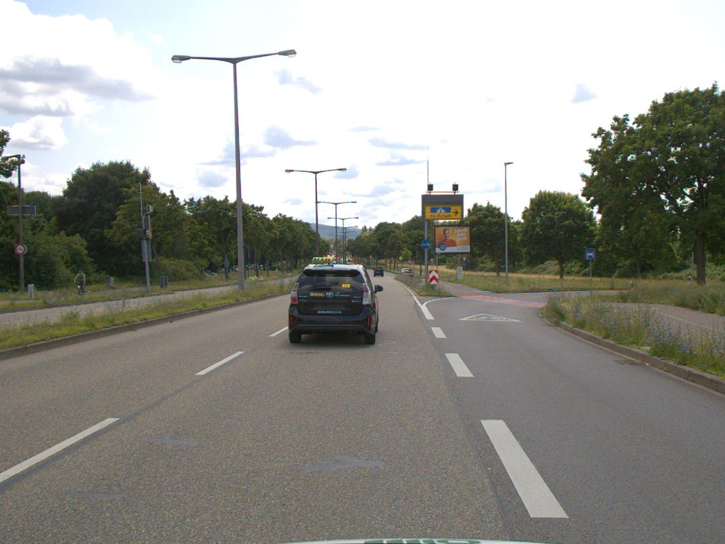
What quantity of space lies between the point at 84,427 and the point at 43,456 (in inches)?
42.2

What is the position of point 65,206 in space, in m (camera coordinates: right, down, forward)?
(-29.77, -6.24, 74.08)

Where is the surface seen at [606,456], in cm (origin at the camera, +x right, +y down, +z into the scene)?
(200, 144, 595)

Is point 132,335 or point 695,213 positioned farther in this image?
point 695,213

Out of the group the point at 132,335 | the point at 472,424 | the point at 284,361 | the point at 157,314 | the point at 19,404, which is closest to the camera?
the point at 472,424

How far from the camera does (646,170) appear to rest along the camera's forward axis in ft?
136

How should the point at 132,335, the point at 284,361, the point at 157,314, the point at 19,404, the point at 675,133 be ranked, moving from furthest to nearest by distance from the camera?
the point at 675,133
the point at 157,314
the point at 132,335
the point at 284,361
the point at 19,404

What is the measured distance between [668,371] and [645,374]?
0.72 m

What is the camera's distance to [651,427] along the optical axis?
7.05 meters

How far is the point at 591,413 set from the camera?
771cm

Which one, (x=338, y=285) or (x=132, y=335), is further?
(x=132, y=335)

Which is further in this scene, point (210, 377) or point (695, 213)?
point (695, 213)

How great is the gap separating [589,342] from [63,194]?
7060 cm

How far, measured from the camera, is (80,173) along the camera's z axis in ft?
247

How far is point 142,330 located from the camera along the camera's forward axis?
17.0 meters

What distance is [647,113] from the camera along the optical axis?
4499 centimetres

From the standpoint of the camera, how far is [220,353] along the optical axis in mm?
12647

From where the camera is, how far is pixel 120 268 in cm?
7347

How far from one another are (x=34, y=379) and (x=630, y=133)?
43716 millimetres

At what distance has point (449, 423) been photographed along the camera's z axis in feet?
23.5

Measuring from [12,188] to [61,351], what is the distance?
38.3 metres

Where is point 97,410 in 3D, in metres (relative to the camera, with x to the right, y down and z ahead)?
(-2.70, 1.35, 7.55)

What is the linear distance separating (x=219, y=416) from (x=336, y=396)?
1647mm
